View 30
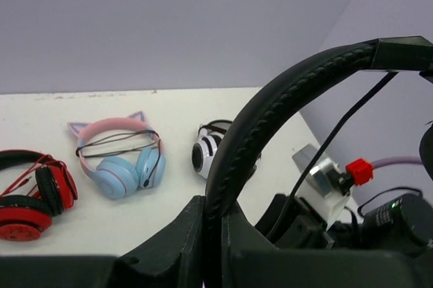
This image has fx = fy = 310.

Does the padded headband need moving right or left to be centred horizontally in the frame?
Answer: Right
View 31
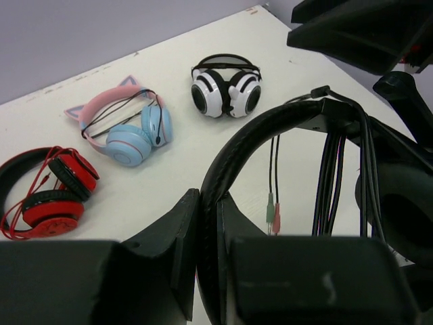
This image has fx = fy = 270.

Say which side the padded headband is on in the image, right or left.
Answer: Right
